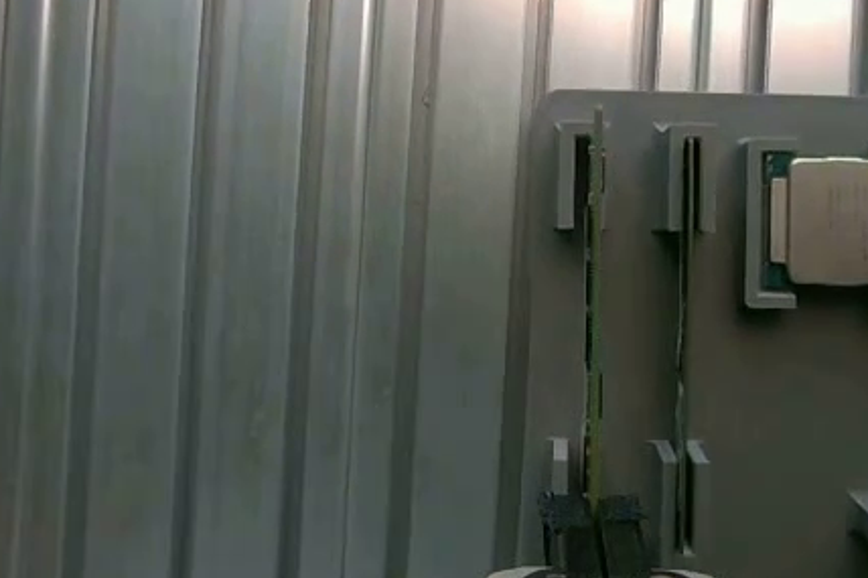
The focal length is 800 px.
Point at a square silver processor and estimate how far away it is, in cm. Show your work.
Location: (844, 201)
Endpoints: (844, 159), (844, 284)
Apparent size = 284 - 159 = 125 px
Real size ~ 4.3 cm
Depth = focal length * real size / apparent size = 800 * 4.3 / 125 = 27.5 cm
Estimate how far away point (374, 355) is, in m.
0.290
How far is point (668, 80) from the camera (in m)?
0.291
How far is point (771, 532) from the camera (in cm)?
28.2
